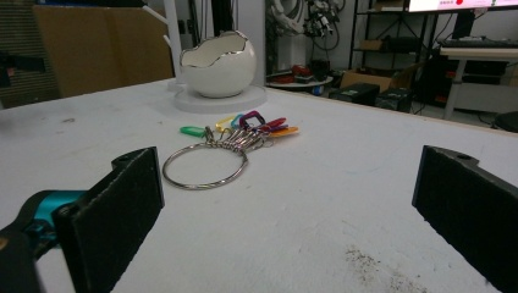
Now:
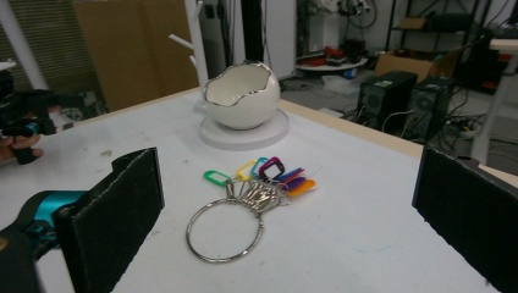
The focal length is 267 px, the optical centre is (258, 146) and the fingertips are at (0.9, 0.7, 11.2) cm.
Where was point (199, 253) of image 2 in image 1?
[178, 182]
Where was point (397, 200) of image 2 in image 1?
[380, 139]
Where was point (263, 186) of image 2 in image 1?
[244, 131]
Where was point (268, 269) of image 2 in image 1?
[255, 190]
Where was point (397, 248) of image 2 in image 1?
[387, 169]
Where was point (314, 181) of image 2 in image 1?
[297, 127]
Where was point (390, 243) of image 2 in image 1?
[379, 166]
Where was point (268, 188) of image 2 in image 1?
[249, 132]
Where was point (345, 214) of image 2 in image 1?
[331, 149]
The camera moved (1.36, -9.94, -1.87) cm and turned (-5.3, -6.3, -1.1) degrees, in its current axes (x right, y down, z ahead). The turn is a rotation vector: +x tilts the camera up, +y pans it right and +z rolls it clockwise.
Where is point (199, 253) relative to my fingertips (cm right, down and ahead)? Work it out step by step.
Match in image 1: (178, 182)
Lens distortion: small
Without the rotation = (178, 182) rotated by (5.3, 6.3, 1.1) degrees = (209, 155)
Parallax in y = 155 - 253 = -98 px
Pixels from centre = 155 - 146 = 9 px
Depth = (focal length * move down - pixels from centre * move ahead) / parallax = (267 * (-9.94) - 9 * (-1.87)) / (-98) = (-2653.98 - (-16.83)) / (-98) = -2637.15 / (-98) = 26.9 cm
Right of the camera ~ -6.0 cm
Down from the camera ~ 10.9 cm
Offset = (right, down, depth) - fingertips = (-6.0, 10.9, 26.9) - (0.9, 0.7, 11.2) = (-6.9, 10.2, 15.7) cm
If I closed now, would that point be between the fingertips? no
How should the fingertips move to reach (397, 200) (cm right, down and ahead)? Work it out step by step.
Match in image 1: (380, 139)
Lens distortion: small
Without the rotation = (380, 139) rotated by (5.3, 6.3, 1.1) degrees = (419, 116)
Parallax in y = 116 - 200 = -84 px
Pixels from centre = 116 - 146 = -30 px
Depth = (focal length * move down - pixels from centre * move ahead) / parallax = (267 * (-9.94) - (-30) * (-1.87)) / (-84) = (-2653.98 - 56.1) / (-84) = -2710.08 / (-84) = 32.3 cm
Right of the camera ~ 17.0 cm
Down from the camera ~ 6.7 cm
Offset = (right, down, depth) - fingertips = (17.0, 6.7, 32.3) - (0.9, 0.7, 11.2) = (16.1, 6.0, 21.1) cm
If I closed now, would that point be between the fingertips? no
